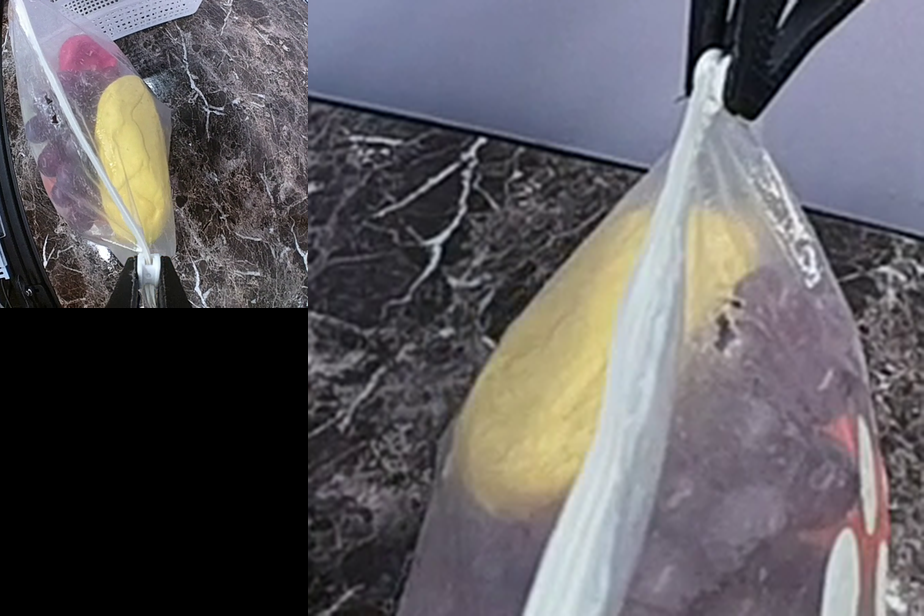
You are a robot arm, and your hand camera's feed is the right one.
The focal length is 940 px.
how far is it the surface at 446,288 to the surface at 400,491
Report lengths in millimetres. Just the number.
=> 143
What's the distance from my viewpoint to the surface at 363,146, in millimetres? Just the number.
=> 621
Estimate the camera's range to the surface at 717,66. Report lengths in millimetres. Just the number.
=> 265
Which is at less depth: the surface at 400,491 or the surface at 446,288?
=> surface at 400,491
